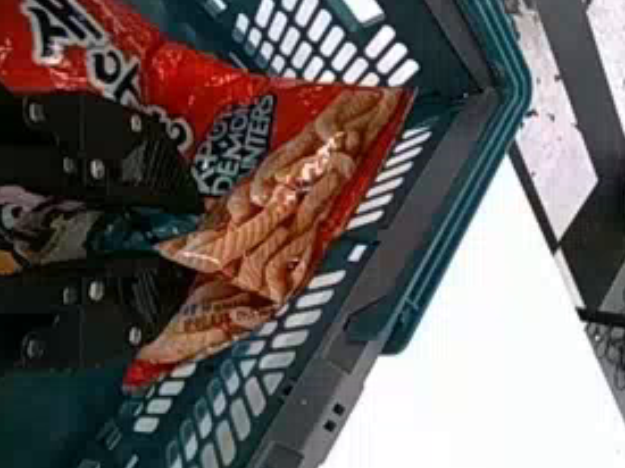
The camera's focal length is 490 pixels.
Q: How far off is the surface at <514, 357> from whoever took this picture?
[1] 0.5 m [2] 0.3 m
A: 1
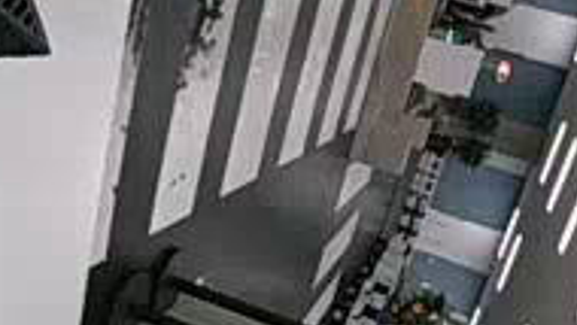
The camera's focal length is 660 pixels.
Q: How far off is the surface at <478, 165> from whoever took this picture?
[1] 3.7 m [2] 30.4 m [3] 7.4 m [4] 15.0 m
A: 4
